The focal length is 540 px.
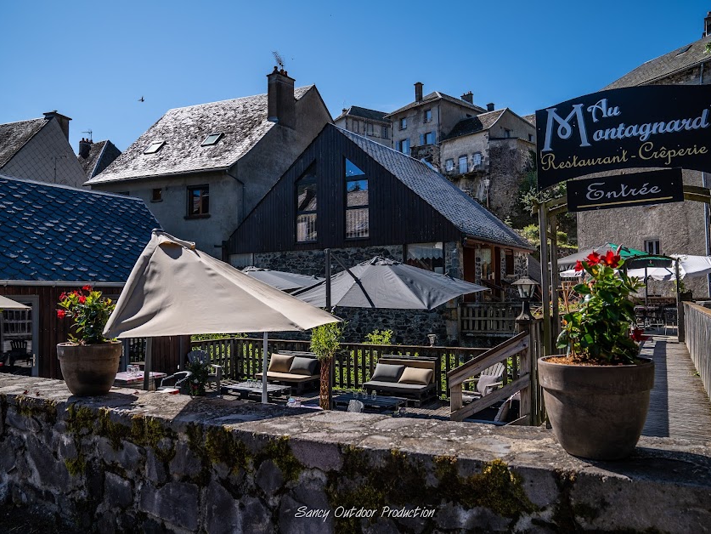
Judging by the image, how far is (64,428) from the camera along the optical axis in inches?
145

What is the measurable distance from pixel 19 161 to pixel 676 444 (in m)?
27.7

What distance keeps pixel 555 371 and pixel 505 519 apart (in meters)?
0.61

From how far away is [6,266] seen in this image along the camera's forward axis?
1066 centimetres

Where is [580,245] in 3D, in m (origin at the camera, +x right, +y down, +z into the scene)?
(11.26, -1.09, 27.19)

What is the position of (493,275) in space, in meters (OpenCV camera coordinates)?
(5.68, 0.33, 22.30)

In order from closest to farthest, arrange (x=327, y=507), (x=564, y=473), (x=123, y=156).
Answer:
(x=564, y=473)
(x=327, y=507)
(x=123, y=156)

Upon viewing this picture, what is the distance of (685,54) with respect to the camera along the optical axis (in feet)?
83.0

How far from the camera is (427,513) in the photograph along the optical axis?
2298 mm

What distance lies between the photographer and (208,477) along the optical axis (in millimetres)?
2920

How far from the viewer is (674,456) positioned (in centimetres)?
216

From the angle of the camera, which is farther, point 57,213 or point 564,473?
point 57,213

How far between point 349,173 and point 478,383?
40.3 feet

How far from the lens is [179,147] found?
23.7m

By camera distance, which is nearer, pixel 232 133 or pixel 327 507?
pixel 327 507

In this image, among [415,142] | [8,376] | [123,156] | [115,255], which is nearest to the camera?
[8,376]

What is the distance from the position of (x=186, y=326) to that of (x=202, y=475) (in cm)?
89

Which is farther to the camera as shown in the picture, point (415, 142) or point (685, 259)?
point (415, 142)

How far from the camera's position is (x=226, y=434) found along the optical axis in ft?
9.37

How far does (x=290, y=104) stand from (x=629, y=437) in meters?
22.7

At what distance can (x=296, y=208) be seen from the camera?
20.8 meters

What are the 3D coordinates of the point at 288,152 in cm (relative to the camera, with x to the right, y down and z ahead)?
(-290, -493, 2349)

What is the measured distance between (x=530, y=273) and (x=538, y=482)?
31.0 meters
